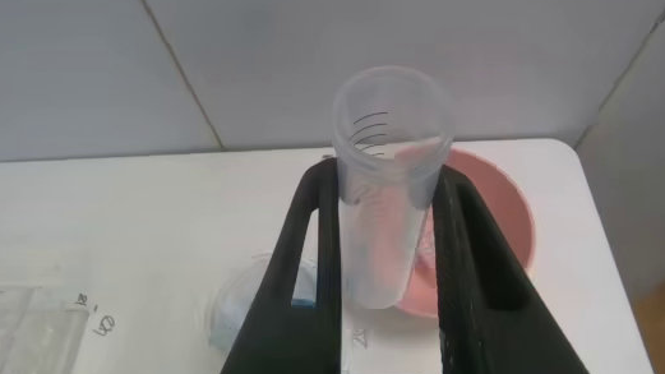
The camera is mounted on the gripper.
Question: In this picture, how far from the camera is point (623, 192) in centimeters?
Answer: 53.4 centimeters.

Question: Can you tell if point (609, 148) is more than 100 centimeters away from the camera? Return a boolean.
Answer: False

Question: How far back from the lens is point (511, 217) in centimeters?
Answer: 33.8 centimeters.

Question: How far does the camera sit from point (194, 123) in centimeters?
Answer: 44.3 centimeters.

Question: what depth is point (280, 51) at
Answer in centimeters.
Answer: 35.9 centimeters.

